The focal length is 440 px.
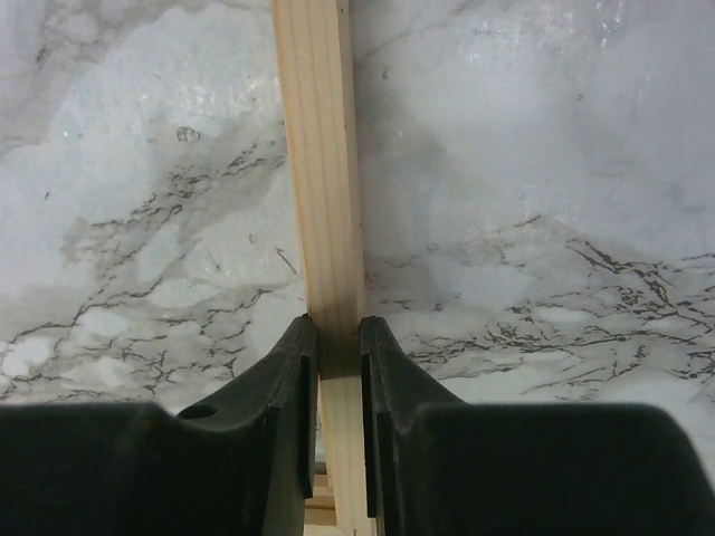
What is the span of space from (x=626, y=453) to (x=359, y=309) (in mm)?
109

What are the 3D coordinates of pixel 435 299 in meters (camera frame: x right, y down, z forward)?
(0.027, 0.010, 0.156)

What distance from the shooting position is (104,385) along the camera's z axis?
0.19 m

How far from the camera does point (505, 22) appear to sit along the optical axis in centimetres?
11.8

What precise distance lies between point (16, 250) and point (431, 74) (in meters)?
0.17

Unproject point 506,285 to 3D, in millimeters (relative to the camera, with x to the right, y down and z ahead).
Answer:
(50, 5, 151)

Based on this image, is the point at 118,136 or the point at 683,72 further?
the point at 118,136

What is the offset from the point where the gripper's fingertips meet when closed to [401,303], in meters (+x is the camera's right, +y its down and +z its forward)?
(0.021, -0.008, 0.010)

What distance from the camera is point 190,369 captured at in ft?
0.60

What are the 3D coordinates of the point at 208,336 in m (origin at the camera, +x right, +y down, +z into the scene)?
(-0.061, 0.026, 0.175)

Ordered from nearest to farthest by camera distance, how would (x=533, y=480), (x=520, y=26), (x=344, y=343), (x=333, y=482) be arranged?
1. (x=533, y=480)
2. (x=520, y=26)
3. (x=344, y=343)
4. (x=333, y=482)

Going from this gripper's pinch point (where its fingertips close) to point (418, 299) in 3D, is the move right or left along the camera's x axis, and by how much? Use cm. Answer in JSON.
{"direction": "right", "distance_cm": 2.7}

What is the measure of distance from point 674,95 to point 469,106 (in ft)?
0.18

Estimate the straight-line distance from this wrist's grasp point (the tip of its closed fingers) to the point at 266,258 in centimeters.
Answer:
3.7

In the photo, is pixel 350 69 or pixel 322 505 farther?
pixel 322 505

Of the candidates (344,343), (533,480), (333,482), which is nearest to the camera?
(533,480)

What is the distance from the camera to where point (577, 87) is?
0.403 feet

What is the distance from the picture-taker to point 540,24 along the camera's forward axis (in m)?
0.12

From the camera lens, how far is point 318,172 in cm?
12.4

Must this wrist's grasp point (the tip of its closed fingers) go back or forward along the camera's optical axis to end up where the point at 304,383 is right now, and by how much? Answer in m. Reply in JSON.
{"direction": "back", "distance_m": 0.060}

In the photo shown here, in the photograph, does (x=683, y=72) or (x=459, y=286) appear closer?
(x=683, y=72)

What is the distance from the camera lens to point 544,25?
0.12 metres

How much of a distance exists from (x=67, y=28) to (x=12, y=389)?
16.3 cm

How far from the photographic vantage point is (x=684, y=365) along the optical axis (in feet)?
0.52

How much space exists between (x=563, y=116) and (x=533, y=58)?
0.062 ft

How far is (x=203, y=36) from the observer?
0.13 m

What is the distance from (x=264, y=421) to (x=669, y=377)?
0.524 feet
